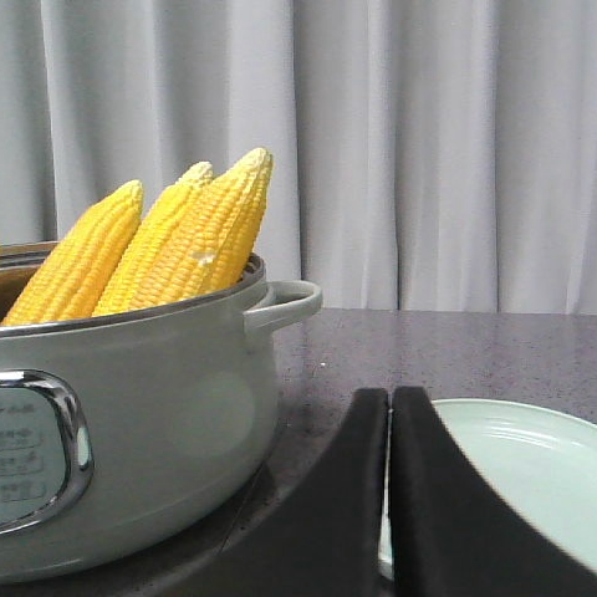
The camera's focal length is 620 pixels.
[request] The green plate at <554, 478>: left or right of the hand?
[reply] right
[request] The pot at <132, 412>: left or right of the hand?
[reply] left
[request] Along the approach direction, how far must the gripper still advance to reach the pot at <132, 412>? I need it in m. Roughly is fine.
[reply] 0.15m
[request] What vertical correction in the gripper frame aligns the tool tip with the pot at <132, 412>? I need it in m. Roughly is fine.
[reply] down 0.09m
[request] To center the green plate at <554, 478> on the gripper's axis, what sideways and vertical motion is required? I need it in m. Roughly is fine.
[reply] right 0.10m / down 0.19m
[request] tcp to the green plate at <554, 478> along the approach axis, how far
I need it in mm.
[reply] 218mm
